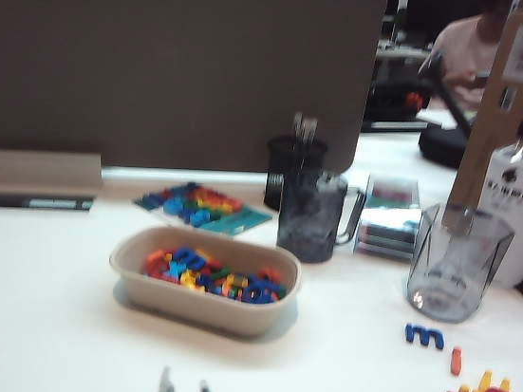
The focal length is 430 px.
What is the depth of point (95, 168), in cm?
68.2
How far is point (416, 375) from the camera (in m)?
0.375
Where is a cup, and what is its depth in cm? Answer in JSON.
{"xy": [462, 242], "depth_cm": 40.0}
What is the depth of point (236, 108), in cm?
68.6
